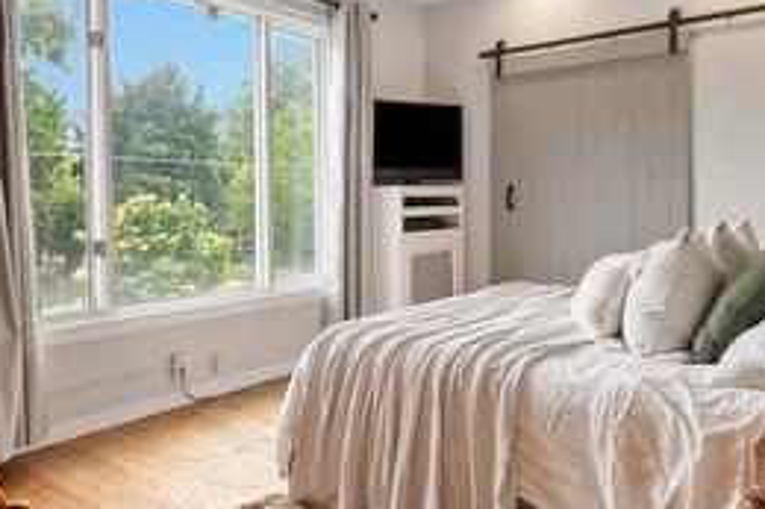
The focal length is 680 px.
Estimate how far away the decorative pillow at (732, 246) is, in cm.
226.2
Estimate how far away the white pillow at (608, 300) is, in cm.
235.2
